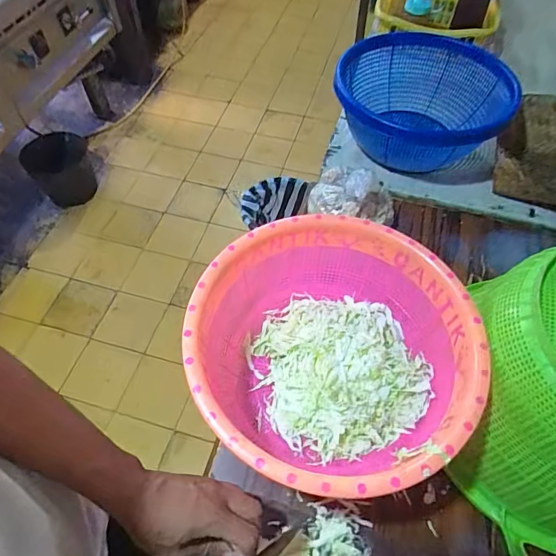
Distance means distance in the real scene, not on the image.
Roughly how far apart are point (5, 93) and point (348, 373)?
1346mm

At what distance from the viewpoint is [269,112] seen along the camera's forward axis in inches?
76.01

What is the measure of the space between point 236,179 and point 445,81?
3.614 ft

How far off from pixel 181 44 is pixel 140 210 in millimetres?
1164

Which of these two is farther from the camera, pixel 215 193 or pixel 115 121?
pixel 115 121

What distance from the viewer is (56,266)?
153.1cm

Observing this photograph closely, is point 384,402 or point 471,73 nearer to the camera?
point 384,402

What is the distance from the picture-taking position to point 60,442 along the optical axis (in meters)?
0.352

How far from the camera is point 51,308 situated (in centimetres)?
143.1

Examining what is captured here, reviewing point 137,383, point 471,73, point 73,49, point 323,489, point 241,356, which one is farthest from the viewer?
point 73,49

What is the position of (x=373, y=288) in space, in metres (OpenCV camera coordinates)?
(0.132, 0.015, 0.578)

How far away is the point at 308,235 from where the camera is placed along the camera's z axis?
1.790ft

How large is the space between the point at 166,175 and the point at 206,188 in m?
0.195

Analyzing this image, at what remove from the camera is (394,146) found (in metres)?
0.710

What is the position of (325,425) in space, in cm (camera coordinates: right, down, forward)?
(6.0, 18.4, 52.4)

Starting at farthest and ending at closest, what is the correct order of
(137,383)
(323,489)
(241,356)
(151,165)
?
(151,165) → (137,383) → (241,356) → (323,489)

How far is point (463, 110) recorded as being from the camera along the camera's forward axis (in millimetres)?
805

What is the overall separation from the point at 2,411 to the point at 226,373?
10.02 inches

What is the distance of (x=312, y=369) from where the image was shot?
54.7cm

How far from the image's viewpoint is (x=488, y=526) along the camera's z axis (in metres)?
0.483

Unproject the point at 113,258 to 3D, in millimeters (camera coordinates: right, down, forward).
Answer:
(-611, -74, 1561)

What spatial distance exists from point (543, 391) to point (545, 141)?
1.878 feet

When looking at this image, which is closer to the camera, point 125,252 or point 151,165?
point 125,252
